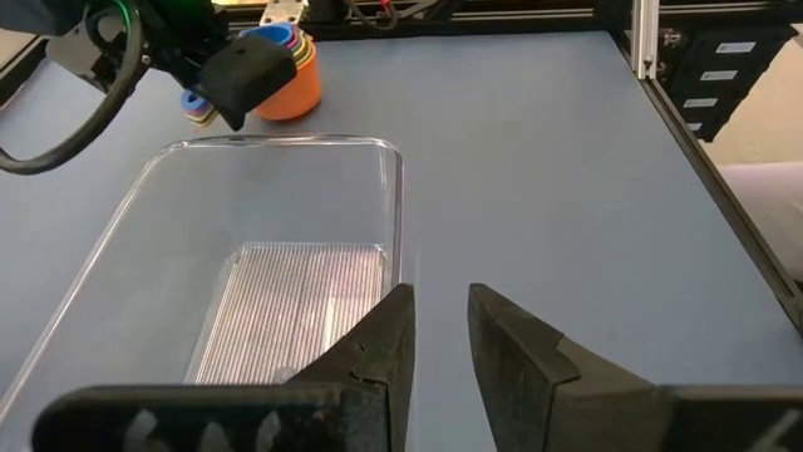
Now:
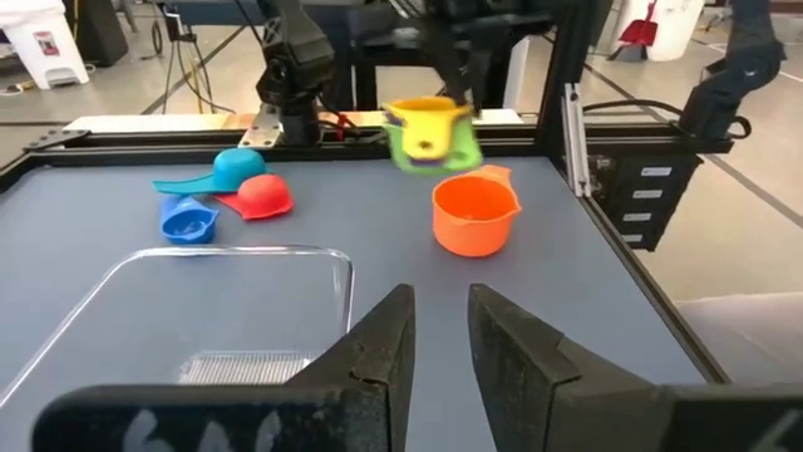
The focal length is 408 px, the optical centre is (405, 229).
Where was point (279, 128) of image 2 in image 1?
[302, 2]
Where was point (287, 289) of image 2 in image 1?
[330, 181]
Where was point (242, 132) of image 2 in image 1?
[262, 7]
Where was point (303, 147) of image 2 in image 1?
[332, 24]
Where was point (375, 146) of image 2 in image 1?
[412, 21]
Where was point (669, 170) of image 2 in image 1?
[752, 45]
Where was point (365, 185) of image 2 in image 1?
[403, 67]
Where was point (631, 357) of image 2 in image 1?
[687, 253]
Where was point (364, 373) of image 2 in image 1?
on the gripper
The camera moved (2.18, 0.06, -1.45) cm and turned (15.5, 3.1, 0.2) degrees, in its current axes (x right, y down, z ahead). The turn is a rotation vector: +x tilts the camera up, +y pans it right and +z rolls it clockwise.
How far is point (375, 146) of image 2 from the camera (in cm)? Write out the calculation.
Match in image 1: (412, 21)
Lens distortion: small
Without the rotation = (412, 21) rotated by (-15.5, -3.1, -0.2) degrees = (390, 146)
Parallax in x = 390 − 375 = 15 px
Pixels from centre = 390 − 405 = -15 px
Depth = (focal length × move right − pixels from centre × move ahead) / parallax = (408 × 2.18 − (-15) × (-1.45)) / 15 = (889.44 − 21.75) / 15 = 867.69 / 15 = 57.8 cm
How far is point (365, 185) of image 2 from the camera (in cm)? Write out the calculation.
Match in image 1: (403, 67)
Lens distortion: small
Without the rotation = (403, 67) rotated by (-15.5, -3.1, -0.2) degrees = (381, 185)
Parallax in x = 381 − 365 = 16 px
Pixels from centre = 381 − 405 = -24 px
Depth = (focal length × move right − pixels from centre × move ahead) / parallax = (408 × 2.18 − (-24) × (-1.45)) / 16 = (889.44 − 34.8) / 16 = 854.64 / 16 = 53.4 cm
